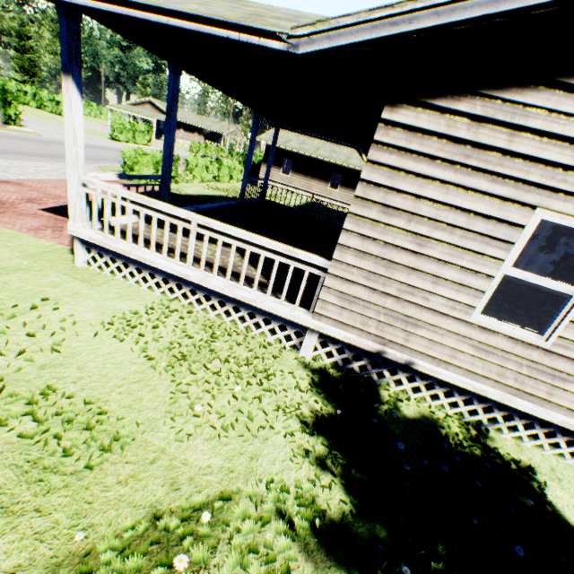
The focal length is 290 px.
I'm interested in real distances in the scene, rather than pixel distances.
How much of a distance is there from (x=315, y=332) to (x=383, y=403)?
4.95 feet

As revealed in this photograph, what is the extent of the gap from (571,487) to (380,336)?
3.25 meters

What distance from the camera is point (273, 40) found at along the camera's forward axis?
3170 millimetres

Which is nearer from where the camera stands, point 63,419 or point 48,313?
point 63,419

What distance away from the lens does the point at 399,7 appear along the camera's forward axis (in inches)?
107

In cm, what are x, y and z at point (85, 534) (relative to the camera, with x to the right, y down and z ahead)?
(-160, 197, 229)

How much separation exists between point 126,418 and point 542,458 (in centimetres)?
590

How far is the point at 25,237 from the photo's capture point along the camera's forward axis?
6.72 metres

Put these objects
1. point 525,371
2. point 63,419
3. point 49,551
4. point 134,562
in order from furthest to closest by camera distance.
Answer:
point 525,371 > point 63,419 > point 49,551 > point 134,562

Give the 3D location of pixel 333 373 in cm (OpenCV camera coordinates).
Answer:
(77, 145, 480)

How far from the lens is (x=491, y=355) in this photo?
4.12 m

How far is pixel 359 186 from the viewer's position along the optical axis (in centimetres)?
388

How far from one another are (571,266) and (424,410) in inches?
481

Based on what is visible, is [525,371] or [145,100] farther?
[145,100]

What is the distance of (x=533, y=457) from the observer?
14.2 feet

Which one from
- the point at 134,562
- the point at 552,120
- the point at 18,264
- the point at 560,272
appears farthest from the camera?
the point at 560,272

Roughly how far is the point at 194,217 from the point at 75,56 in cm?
303

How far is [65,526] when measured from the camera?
2.24m

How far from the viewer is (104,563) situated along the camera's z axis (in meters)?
2.03

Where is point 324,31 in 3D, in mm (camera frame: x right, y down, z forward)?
(385, -2641, 2971)

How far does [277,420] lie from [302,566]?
1.94m

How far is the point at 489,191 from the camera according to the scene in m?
3.49

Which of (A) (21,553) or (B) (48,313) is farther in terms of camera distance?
(B) (48,313)
